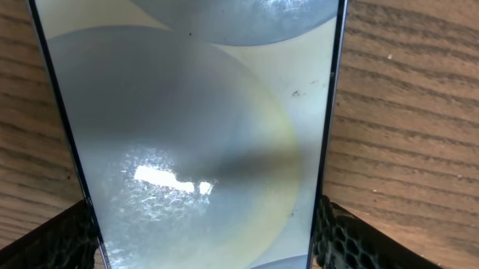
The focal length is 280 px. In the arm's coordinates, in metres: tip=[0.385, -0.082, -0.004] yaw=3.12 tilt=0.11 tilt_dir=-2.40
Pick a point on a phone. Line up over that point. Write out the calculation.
Phone: at (191, 48)
Spot straight below the gripper: (207, 214)
Error right in the image ≈ -0.004 m
Error up in the image ≈ 0.056 m
Image right, in the arm's axes = (cos(yaw), sin(yaw)) = (cos(3.12), sin(3.12)) = (-1.000, 0.022)
Image up, in the arm's axes = (-sin(yaw), cos(yaw)) = (-0.022, -1.000)
Move = error right × image right + error up × image up = -0.004 × (-1.000, 0.022) + 0.056 × (-0.022, -1.000) = (0.003, -0.056) m
Target = tip + move = (0.385, -0.082) + (0.003, -0.056) = (0.388, -0.138) m
Distance to move = √(0.003² + (-0.056)²) = 0.056 m
Lined up to begin with (within 0.02 m)? 0.056 ≥ 0.02, so no
